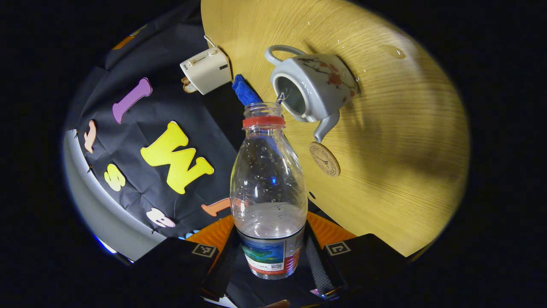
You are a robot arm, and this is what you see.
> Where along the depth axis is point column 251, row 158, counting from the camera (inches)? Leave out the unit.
3.5
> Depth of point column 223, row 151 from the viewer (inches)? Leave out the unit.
22.6
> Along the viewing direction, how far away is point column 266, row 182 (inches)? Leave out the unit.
3.3
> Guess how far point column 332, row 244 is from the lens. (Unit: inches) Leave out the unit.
2.5
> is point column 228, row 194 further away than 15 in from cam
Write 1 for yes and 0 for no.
1
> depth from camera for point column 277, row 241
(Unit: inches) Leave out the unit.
3.2
